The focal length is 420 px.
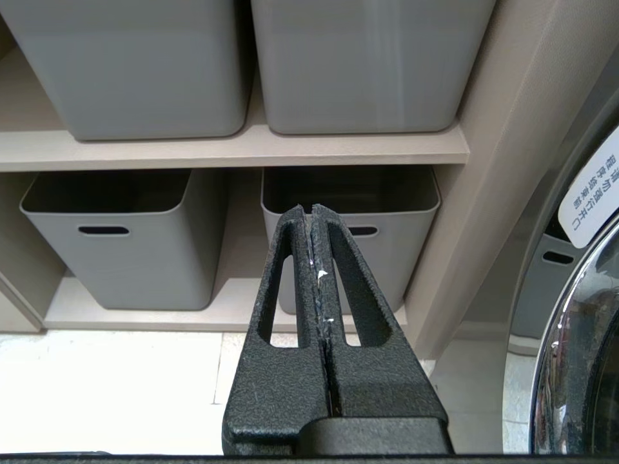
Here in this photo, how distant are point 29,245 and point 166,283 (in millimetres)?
267

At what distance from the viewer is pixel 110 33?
400mm

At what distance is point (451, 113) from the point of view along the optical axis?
1.613ft

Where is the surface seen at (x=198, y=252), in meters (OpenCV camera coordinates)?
(-0.186, 0.034, 0.680)

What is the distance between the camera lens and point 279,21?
40.1cm

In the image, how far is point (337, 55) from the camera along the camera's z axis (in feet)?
1.411

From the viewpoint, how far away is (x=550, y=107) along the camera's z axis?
15.36 inches

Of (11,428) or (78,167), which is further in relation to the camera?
(11,428)

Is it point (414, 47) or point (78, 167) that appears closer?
point (414, 47)

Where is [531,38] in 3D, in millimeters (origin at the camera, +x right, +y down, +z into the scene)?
(190, -166, 371)

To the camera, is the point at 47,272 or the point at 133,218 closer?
the point at 133,218

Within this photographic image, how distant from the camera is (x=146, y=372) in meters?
0.752

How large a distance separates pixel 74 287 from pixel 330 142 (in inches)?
25.16

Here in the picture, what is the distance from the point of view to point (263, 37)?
0.418 m

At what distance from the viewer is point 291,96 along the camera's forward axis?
0.468m

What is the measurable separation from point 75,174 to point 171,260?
0.248 m

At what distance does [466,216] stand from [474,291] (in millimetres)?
151

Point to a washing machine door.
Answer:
[614,322]
